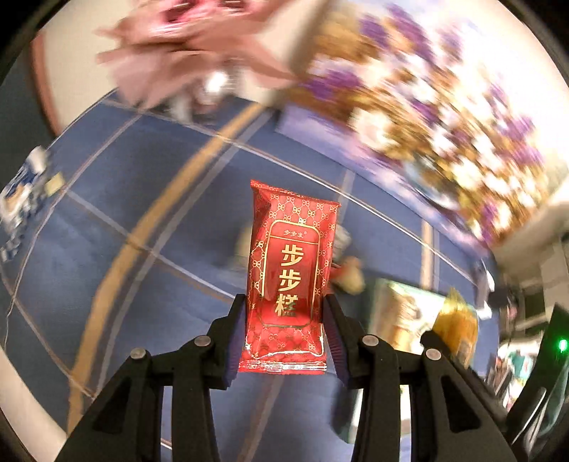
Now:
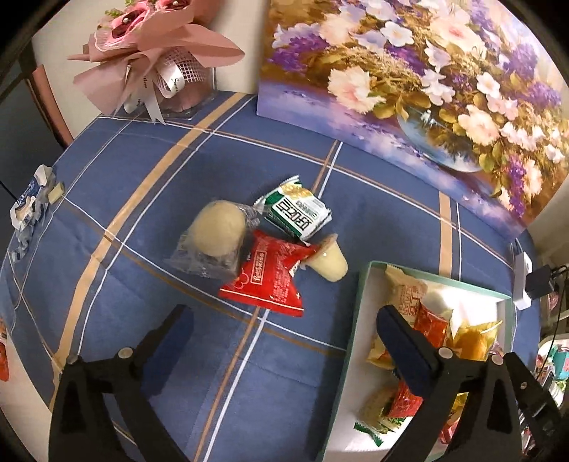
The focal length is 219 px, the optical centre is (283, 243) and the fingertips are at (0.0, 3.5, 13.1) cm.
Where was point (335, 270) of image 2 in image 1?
[356, 286]
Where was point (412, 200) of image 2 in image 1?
[402, 226]
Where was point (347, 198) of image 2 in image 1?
[354, 222]
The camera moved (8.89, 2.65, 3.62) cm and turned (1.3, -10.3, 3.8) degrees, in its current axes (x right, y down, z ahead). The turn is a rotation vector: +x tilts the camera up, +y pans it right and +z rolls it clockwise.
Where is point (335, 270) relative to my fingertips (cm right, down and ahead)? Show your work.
Same point in image 1: (356, 286)
Lens distortion: small
Without the rotation = (356, 286) rotated by (-1.3, 10.3, -3.8) degrees = (407, 288)
Parallax in x = 407 - 335 = 72 px
Pixels from centre = 407 - 283 = 124 px
Depth = (focal length · move right - pixels from centre · move ahead) / parallax = (219 · 8.89 - 124 · 3.62) / 72 = (1946.91 - 448.88) / 72 = 1498.03 / 72 = 20.8 cm
Right of the camera ≈ 5.1 cm
Down from the camera ≈ 2.6 cm
From the fingertips = (right, down, depth) - fingertips = (5.1, 2.6, 20.8) - (0.0, 3.5, 13.1) = (5.1, -0.9, 7.7) cm
Is that point where the fingertips would close? no
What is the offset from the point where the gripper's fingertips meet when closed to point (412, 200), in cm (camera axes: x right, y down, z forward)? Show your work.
Same point in image 1: (402, 226)
Lens distortion: significant, but it mostly cancels in the depth
Without the rotation = (402, 226) rotated by (-1.3, 10.3, -3.8) degrees = (457, 219)
Parallax in x = 457 - 412 = 45 px
Pixels from centre = 457 - 283 = 174 px
Depth = (focal length · move right - pixels from centre · move ahead) / parallax = (219 · 8.89 - 174 · 3.62) / 45 = (1946.91 - 629.88) / 45 = 1317.03 / 45 = 29.3 cm
Right of the camera ≈ 20.0 cm
Down from the camera ≈ -6.8 cm
From the fingertips = (right, down, depth) - fingertips = (20.0, -6.8, 29.3) - (0.0, 3.5, 13.1) = (20.0, -10.3, 16.2) cm
Is that point where the fingertips would close? no
